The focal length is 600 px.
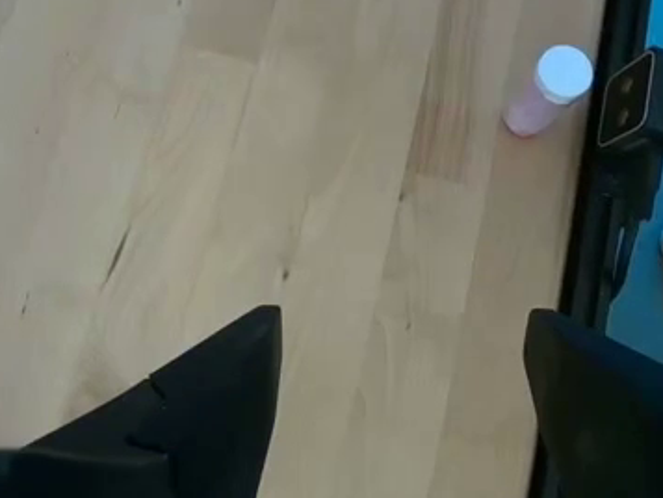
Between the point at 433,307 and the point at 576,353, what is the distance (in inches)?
9.28

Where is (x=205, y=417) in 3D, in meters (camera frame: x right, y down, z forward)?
(-0.015, 0.019, 0.070)

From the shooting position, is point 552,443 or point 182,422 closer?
point 182,422

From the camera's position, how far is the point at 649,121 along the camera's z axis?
28.3 centimetres

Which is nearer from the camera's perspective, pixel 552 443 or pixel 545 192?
pixel 552 443

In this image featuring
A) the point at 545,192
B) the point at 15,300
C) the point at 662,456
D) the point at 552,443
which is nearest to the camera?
the point at 662,456

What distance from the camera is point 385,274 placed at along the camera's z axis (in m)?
0.321

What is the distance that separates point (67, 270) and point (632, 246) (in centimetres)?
29.2

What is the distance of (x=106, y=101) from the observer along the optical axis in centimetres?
33.1

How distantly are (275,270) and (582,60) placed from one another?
7.23 inches

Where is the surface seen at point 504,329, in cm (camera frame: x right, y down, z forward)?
(9.2, 4.3, 31.9)

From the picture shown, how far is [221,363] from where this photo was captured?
82 mm

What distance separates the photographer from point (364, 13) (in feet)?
1.133

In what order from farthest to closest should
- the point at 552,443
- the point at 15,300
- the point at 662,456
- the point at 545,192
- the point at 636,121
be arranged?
the point at 545,192, the point at 15,300, the point at 636,121, the point at 552,443, the point at 662,456

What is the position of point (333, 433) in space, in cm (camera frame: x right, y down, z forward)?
(0.1, 9.3, 30.6)

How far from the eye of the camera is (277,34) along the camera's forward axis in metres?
0.341

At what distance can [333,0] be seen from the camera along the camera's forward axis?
1.136 feet

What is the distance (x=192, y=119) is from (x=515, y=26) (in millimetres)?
195

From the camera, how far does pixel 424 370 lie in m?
0.313

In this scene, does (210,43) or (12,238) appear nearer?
(12,238)

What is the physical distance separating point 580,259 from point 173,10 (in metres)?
0.267

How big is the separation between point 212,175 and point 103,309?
89mm

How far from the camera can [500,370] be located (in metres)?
0.315
